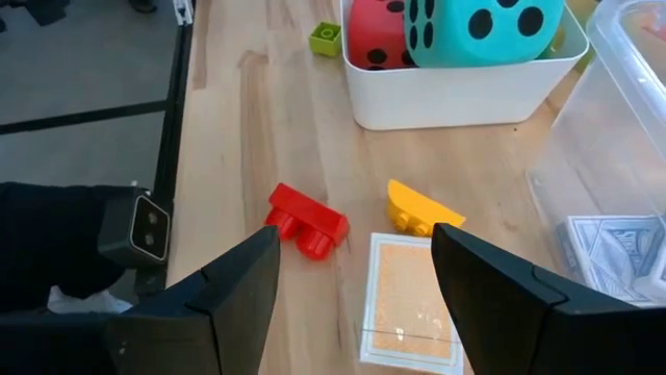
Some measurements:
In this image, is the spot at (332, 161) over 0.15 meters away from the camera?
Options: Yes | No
Yes
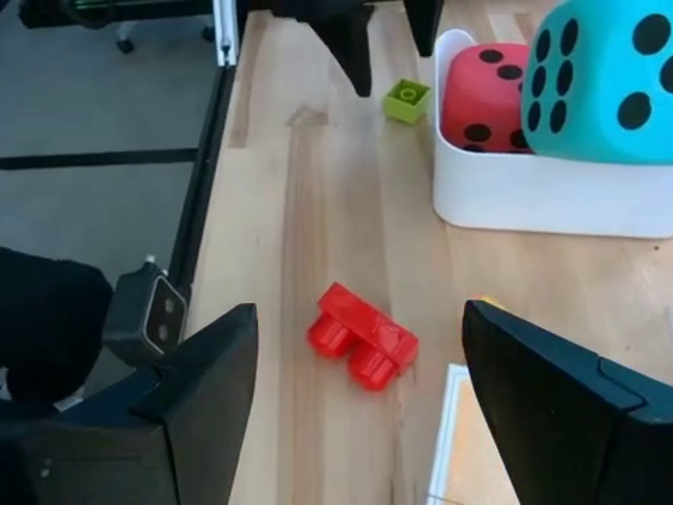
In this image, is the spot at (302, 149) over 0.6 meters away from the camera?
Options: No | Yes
No
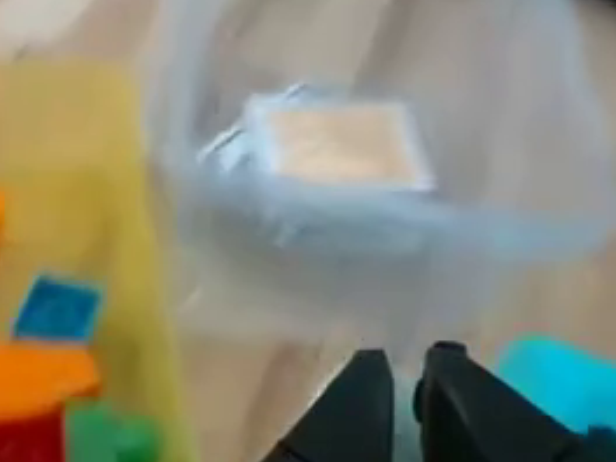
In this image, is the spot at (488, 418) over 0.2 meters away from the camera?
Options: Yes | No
No
